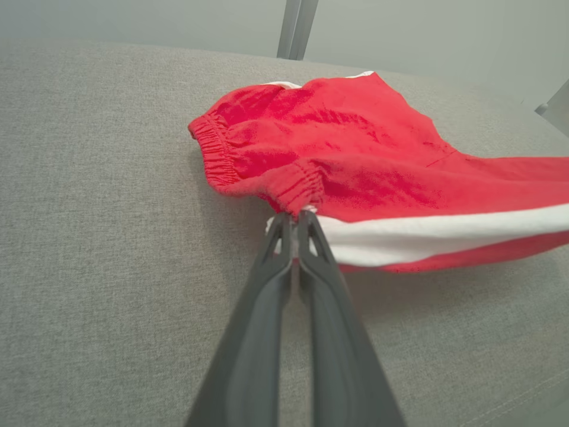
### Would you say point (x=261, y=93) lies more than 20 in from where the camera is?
no

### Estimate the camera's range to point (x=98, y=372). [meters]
0.15 m from the camera.

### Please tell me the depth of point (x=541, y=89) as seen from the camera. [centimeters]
Roughly 108 cm from the viewpoint.

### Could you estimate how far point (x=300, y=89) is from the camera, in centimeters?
I'd estimate 31 cm.

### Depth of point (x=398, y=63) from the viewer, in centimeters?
The depth is 83 cm.

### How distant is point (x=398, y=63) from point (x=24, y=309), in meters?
Somewhere around 0.96 m.

